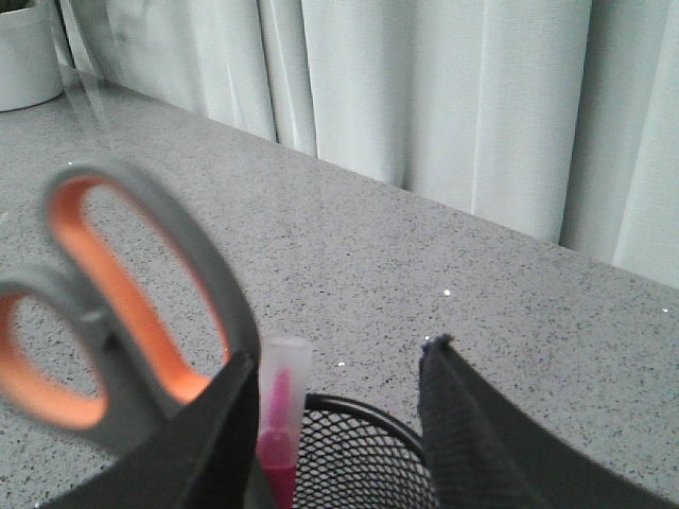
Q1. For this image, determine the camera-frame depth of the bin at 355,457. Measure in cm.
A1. about 16.4 cm

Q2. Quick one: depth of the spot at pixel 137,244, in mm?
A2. about 436 mm

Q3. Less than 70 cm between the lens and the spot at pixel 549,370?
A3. yes

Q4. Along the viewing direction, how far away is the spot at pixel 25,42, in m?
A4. about 0.676 m

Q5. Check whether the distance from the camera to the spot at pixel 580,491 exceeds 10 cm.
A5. no

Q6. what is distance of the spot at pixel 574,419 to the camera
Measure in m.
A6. about 0.264 m

